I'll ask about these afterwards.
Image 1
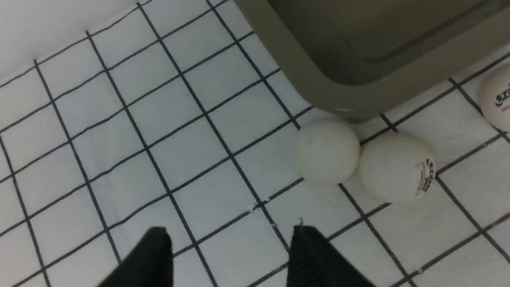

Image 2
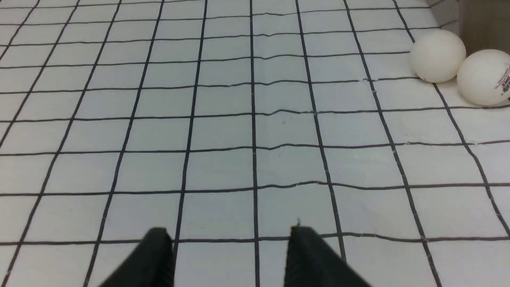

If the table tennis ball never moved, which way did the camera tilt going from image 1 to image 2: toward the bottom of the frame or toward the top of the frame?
Toward the bottom of the frame
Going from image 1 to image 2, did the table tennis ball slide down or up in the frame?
Up
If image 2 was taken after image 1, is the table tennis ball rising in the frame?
Yes
